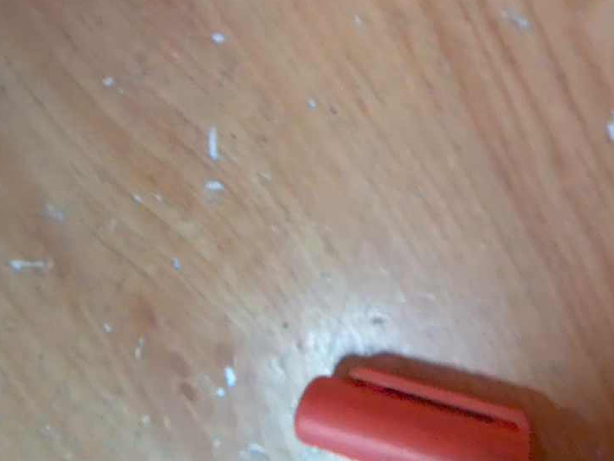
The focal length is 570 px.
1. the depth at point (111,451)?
Approx. 14.1 cm
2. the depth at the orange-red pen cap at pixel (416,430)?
Approx. 9.5 cm
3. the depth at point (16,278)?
Approx. 14.9 cm
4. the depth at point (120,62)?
Approx. 12.7 cm
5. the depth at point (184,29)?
Approx. 11.8 cm
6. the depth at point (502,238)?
Approx. 9.0 cm
